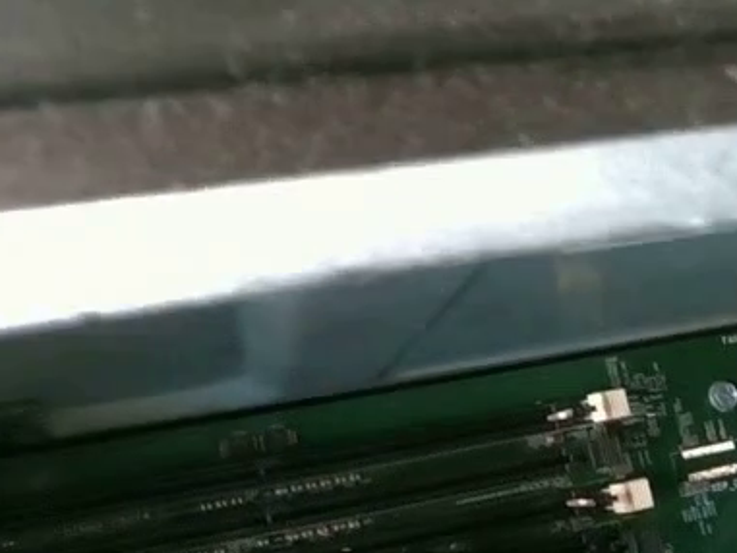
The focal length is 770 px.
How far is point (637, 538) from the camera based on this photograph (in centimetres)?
18.1

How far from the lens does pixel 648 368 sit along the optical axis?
195 mm

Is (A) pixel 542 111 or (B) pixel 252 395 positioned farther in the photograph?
(B) pixel 252 395

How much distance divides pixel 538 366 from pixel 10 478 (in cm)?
12.4

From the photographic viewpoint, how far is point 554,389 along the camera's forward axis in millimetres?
190

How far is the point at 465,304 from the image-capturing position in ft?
0.370

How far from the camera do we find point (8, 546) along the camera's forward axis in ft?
0.531

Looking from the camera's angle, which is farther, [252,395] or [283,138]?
[252,395]

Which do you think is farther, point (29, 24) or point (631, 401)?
point (631, 401)

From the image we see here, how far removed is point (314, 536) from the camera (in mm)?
171

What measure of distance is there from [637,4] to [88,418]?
0.158 metres

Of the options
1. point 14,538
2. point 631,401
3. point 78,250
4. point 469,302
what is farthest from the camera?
point 631,401

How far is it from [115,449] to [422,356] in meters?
0.073

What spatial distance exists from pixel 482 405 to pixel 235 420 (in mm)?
59

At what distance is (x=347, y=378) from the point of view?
167 mm

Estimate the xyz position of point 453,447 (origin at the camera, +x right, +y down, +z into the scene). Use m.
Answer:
(0.020, 0.040, 0.180)

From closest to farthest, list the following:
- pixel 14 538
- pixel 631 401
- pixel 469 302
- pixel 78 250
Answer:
pixel 78 250
pixel 469 302
pixel 14 538
pixel 631 401

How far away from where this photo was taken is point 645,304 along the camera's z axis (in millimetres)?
148

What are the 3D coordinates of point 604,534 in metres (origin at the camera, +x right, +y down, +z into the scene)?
(0.055, 0.060, 0.175)

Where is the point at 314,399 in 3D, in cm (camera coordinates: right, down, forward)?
(-1.3, 2.9, 18.3)

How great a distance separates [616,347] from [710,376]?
0.093 feet

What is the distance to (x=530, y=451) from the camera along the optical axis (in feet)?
0.596

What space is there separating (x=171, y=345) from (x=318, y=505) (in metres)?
0.067
